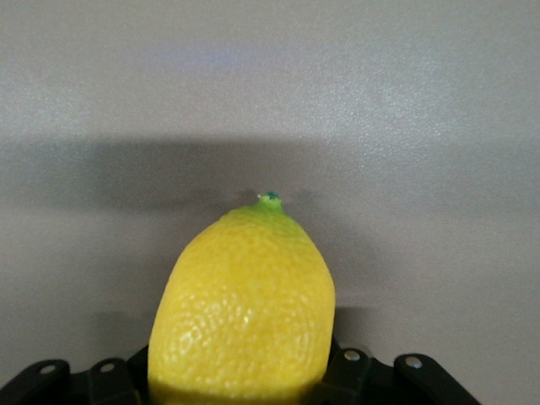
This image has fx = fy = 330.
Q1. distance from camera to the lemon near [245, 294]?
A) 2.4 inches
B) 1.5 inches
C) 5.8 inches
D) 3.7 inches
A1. D)

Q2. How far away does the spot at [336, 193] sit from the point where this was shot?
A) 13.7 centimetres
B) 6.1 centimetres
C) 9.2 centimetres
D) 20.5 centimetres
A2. A)

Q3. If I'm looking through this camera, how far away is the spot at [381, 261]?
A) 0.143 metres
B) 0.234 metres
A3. A)

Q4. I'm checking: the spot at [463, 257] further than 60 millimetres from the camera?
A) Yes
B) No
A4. A)

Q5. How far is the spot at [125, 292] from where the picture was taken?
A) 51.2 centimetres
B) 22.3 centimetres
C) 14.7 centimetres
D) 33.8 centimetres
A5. C)

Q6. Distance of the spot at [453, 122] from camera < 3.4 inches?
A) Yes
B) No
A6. B)

